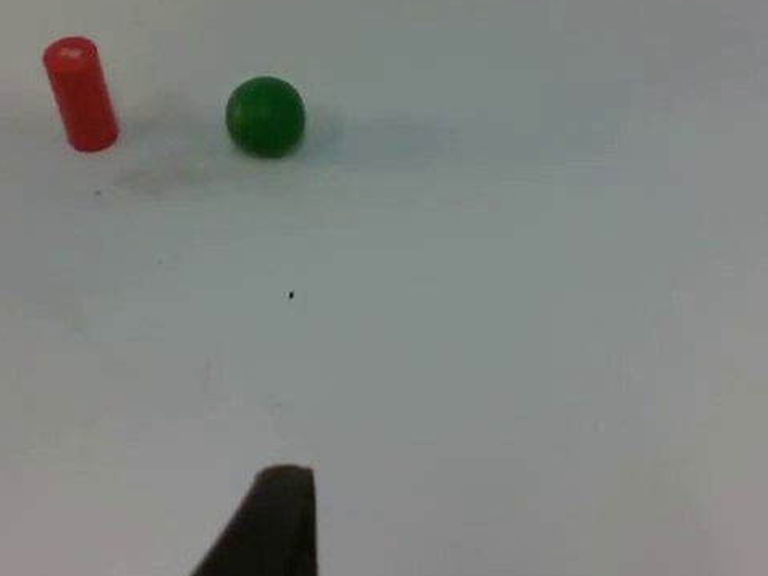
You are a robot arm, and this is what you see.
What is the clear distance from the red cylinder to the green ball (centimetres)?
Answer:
6.6
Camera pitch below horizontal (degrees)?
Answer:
51
